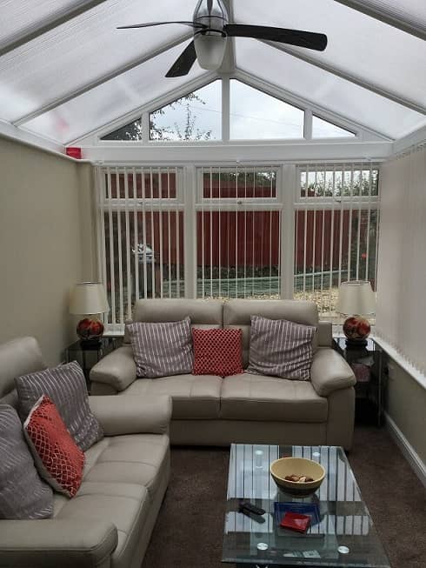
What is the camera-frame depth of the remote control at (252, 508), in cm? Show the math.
Edges: (239, 503), (264, 513)
Real size across the line of sight ≈ 12.5 cm
Size in the image = √((264 - 239)² + (513 - 503)²) = 27 px
Focal length ≈ 480 px
Distance = focal length × real size / size in the image = 480 × 12.5 / 27 = 222.2 cm
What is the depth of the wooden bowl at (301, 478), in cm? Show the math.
Edges: (269, 472), (324, 478)
Real size across the line of sight ≈ 27.4 cm
Size in the image = √((324 - 269)² + (478 - 472)²) = 55 px
Distance = focal length × real size / size in the image = 480 × 27.4 / 55 = 239.1 cm
